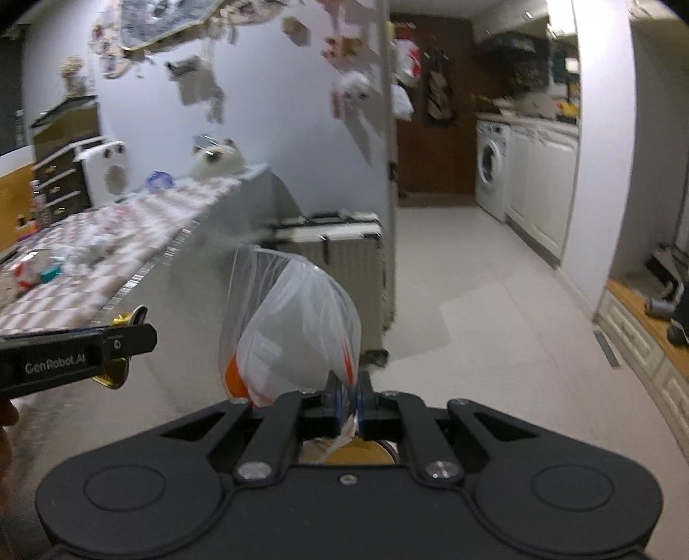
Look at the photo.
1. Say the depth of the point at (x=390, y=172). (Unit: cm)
Roughly 106.8 cm
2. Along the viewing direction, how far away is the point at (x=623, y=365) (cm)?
Roughly 101.8 cm
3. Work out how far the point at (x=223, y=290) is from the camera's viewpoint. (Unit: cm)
Roughly 62.7 cm
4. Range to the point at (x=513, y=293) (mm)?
Roughly 1575 mm
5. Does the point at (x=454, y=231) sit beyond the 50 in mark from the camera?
Yes
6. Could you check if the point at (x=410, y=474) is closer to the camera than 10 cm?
Yes
